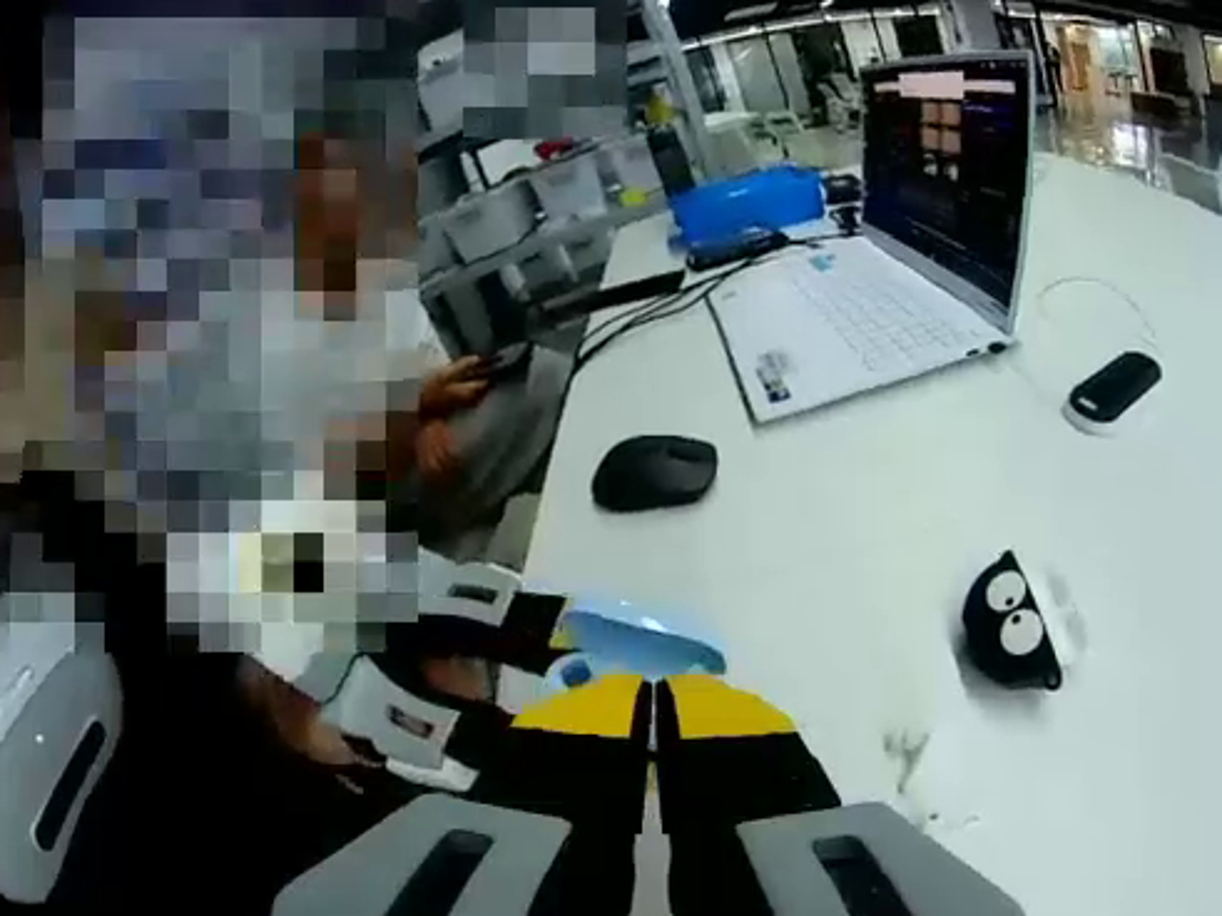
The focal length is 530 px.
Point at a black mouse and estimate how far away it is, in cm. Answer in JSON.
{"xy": [653, 471], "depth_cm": 38.0}
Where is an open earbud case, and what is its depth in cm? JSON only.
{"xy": [633, 635], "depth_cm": 13.3}
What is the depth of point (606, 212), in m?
1.808
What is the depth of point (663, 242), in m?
1.024
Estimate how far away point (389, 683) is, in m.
0.153
